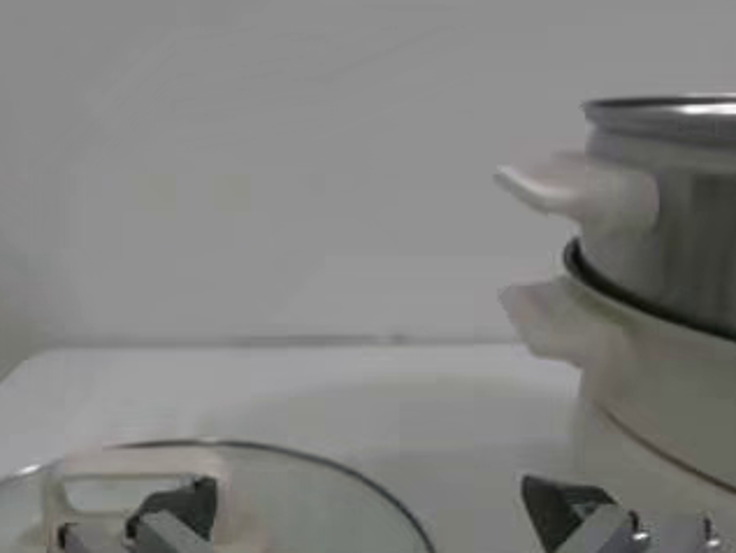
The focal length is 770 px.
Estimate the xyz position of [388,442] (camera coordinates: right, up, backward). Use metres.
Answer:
(0.013, -0.110, -0.503)

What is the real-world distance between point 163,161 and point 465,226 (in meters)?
0.262

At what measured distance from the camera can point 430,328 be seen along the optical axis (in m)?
0.686

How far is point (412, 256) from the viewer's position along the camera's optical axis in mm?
668

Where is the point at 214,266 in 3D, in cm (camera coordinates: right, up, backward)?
(-13.5, 0.9, -66.6)

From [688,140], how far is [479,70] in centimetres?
38.5

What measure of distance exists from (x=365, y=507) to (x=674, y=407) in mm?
195

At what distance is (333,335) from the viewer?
68.4cm

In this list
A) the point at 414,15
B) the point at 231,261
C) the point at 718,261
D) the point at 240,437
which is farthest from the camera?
the point at 231,261

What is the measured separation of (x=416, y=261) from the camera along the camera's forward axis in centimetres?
67.0

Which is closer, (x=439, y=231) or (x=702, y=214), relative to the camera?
(x=702, y=214)

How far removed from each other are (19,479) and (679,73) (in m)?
0.575

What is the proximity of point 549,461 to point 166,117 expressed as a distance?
0.404m

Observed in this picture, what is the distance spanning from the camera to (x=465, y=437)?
512 mm

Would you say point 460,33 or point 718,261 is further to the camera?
point 460,33

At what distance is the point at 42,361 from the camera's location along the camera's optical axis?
25.00 inches

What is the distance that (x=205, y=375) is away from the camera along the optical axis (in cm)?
60.9

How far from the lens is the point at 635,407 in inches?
11.67

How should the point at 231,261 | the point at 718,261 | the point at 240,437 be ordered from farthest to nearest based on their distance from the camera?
the point at 231,261 → the point at 240,437 → the point at 718,261

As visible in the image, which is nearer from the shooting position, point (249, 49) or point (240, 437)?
point (240, 437)

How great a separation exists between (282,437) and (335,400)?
0.230 ft

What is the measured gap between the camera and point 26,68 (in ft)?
2.023

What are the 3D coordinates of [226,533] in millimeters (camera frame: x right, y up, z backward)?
(-65, -116, -338)
